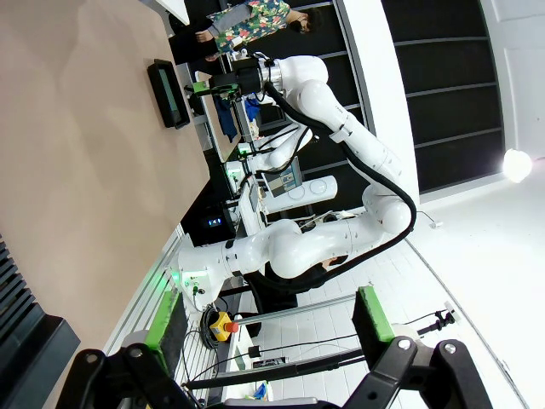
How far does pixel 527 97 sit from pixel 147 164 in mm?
5815

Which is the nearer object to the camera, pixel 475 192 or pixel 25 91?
pixel 25 91

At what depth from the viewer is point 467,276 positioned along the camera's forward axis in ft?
9.94

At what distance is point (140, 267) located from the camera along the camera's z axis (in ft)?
1.51

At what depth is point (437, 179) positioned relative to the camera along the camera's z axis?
15.864 feet

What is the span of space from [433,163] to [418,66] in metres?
1.65

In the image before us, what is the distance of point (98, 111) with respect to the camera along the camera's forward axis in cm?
42.6

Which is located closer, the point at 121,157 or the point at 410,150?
the point at 121,157

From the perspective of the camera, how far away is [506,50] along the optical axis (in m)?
3.71

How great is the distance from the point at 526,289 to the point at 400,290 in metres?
1.53

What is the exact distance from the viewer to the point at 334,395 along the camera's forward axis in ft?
7.46

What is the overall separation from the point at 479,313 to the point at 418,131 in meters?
3.10

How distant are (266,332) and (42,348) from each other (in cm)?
344.7

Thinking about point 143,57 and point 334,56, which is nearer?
point 143,57

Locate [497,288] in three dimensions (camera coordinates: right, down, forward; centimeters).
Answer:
(248.5, 87.1, 267.2)

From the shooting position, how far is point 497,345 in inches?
81.36

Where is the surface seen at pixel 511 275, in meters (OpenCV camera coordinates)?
(2.767, 0.767, 2.740)

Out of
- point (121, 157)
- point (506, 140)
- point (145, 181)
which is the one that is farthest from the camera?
point (506, 140)

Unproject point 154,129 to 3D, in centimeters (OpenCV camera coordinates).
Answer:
(-26.3, -18.0, 64.4)

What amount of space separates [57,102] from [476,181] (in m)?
6.04

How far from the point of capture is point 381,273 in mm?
3633

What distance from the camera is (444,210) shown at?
445.5 centimetres

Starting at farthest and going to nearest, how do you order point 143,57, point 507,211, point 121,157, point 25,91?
point 507,211 > point 143,57 > point 121,157 > point 25,91
